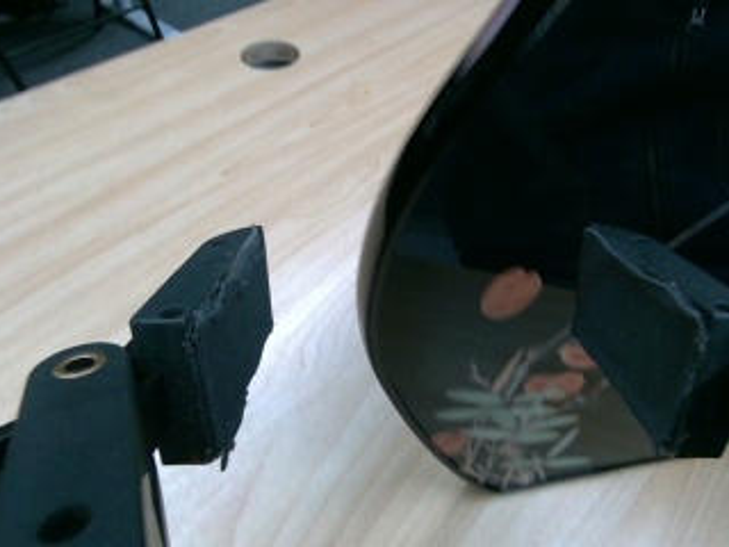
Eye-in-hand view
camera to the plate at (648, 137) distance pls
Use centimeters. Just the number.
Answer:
11.2
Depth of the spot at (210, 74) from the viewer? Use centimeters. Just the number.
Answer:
39.9
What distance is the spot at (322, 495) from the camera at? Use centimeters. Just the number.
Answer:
19.9
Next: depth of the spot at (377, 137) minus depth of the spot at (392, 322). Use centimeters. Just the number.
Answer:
23.5
